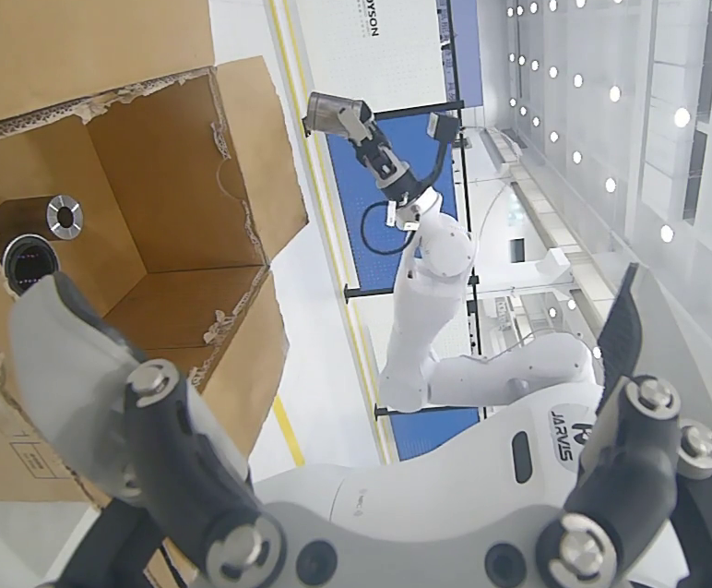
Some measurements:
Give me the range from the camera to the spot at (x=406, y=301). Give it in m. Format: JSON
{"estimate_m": 0.715}

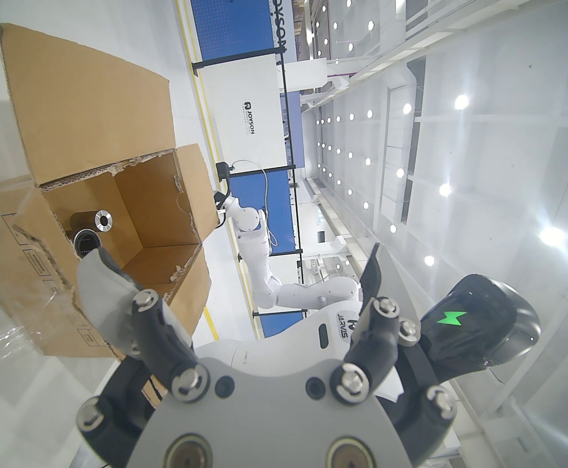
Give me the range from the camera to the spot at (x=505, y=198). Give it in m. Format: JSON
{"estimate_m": 3.545}

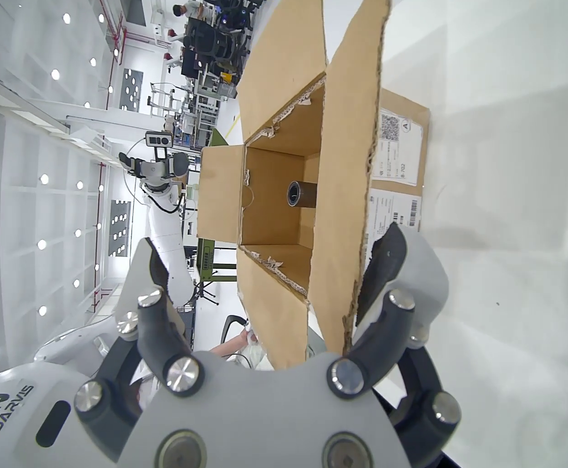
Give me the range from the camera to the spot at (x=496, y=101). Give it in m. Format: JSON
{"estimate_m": 0.202}

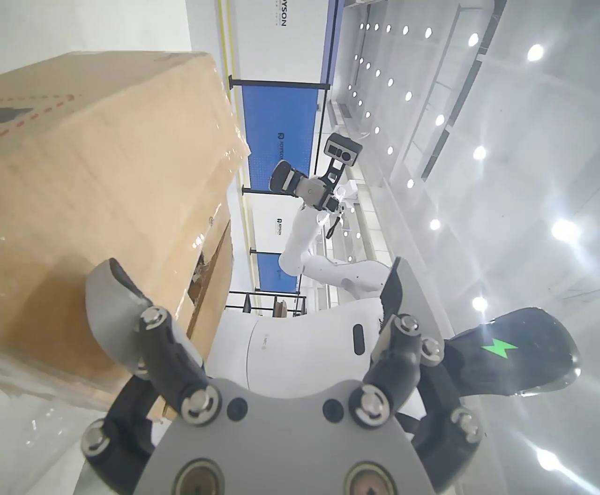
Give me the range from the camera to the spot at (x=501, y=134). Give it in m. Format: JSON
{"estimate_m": 3.862}

